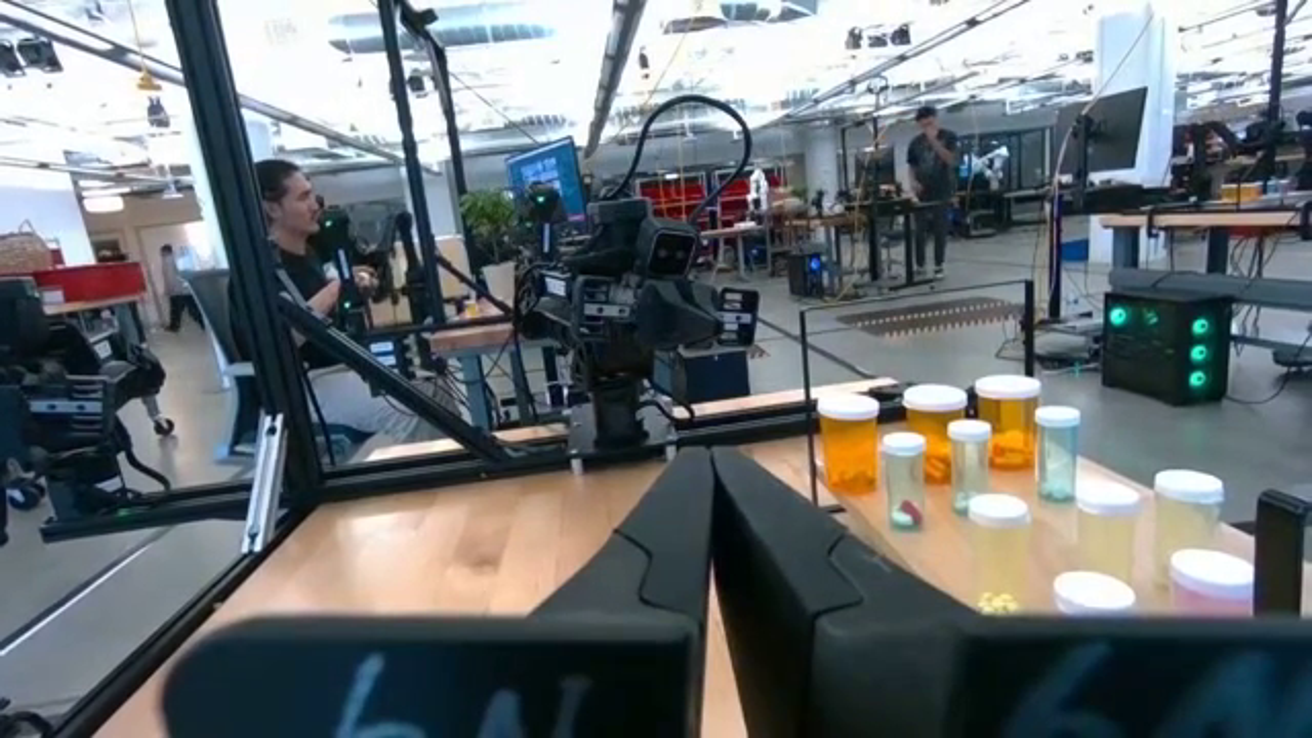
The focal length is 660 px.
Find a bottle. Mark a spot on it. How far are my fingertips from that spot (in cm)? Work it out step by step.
Where the fingertips would meet: pixel (713, 474), depth ≈ 10.9 cm
Bottle: pixel (968, 431), depth ≈ 44.9 cm
Forward = object depth − fingertip depth = 44.9 − 10.9 = 34.0 cm
Right of the fingertips ≈ 20.7 cm
Down from the fingertips ≈ 2.9 cm
Straight-line distance = √(forward² + right² + down²) = √(34.0² + 20.7² + 2.9²) = 39.9 cm
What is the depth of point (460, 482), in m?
0.768
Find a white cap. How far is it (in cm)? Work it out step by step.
Position in the image: (1196, 488)
Opposite edges: (1155, 486), (1222, 486)
Size in pixels = 1222 − 1155 = 67 px
Real size ≈ 3.2 cm
Depth = focal length × real size / size in pixels = 660 × 3.2 / 67 = 31.5 cm
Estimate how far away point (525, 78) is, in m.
4.207
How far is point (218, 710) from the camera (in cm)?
3.5
